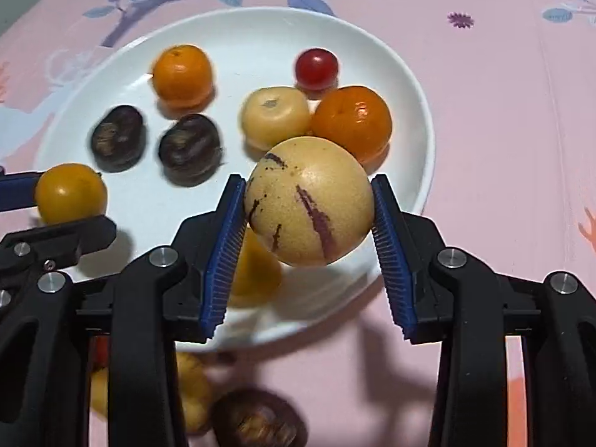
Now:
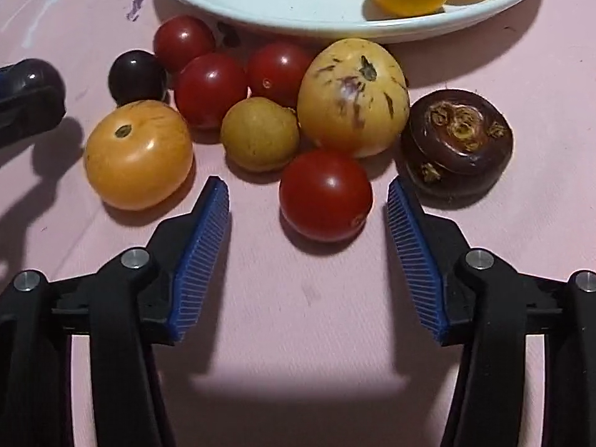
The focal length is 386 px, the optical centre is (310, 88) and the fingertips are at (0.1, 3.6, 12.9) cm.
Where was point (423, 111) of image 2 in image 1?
[225, 410]
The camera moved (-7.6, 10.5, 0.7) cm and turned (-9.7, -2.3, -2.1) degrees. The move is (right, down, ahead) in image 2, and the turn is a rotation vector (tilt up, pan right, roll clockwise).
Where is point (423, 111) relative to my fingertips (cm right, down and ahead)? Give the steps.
In image 1: (225, 410)
Lens distortion: too large to triangulate
Estimated depth ≈ 13.2 cm
Right of the camera = (x - centre x) × depth / focal length = (423 - 310) × 13.2 / 386 = 3.9 cm
Down from the camera = (y - centre y) × depth / focal length = (111 - 88) × 13.2 / 386 = 0.8 cm
From the fingertips = (right, down, depth) - fingertips = (3.9, 0.8, 13.2) - (0.1, 3.6, 12.9) = (3.8, -2.8, 0.3) cm
Between the fingers? no
